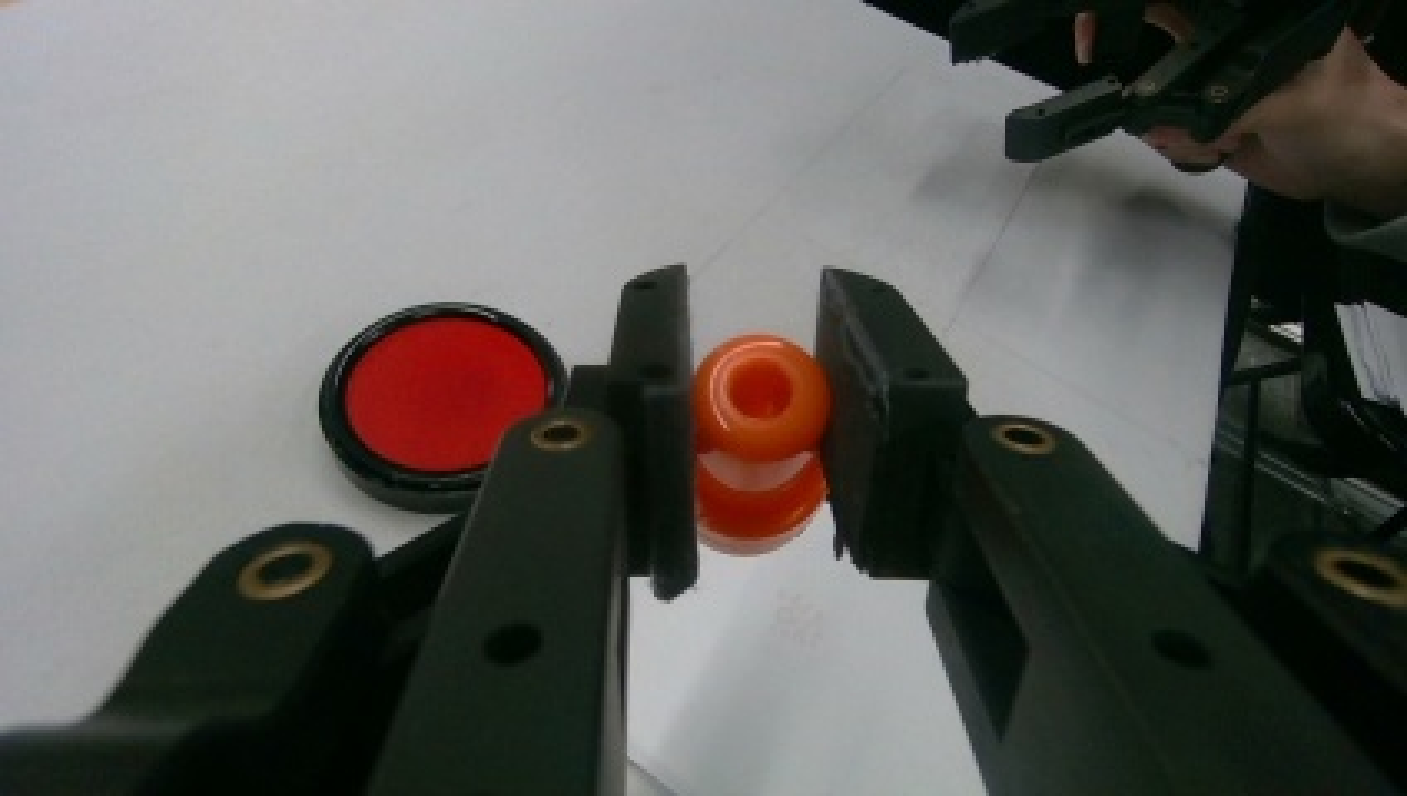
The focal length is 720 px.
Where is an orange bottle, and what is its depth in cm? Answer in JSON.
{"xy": [758, 379], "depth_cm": 10.5}
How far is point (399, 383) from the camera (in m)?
0.205
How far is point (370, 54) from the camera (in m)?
0.318
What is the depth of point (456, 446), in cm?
19.7
